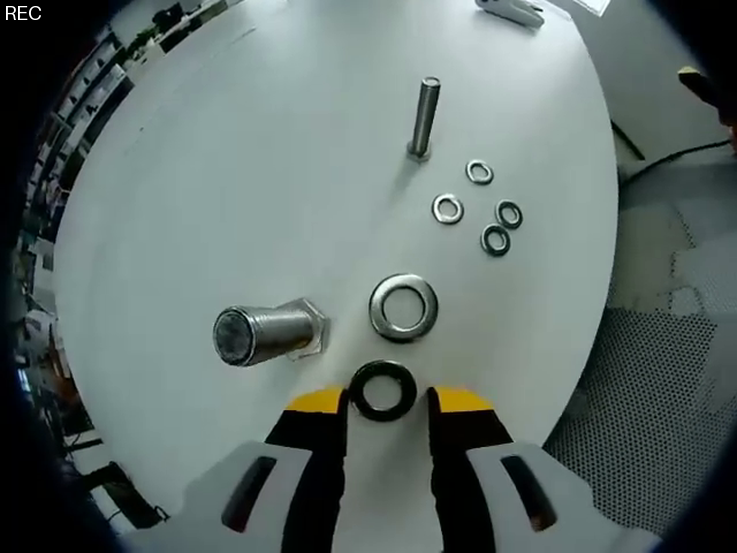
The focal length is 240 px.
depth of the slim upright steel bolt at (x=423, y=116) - 0.104 m
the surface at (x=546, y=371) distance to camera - 0.123 m
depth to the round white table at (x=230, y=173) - 0.145 m
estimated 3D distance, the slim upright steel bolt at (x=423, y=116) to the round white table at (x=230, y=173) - 0.142 m
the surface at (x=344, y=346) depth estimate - 0.128 m
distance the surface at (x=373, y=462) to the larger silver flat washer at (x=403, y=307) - 0.098 m
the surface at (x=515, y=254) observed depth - 0.134 m
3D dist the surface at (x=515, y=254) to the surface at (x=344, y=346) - 0.114 m
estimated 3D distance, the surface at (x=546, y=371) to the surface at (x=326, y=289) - 0.146 m
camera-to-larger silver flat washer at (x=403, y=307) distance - 0.130 m
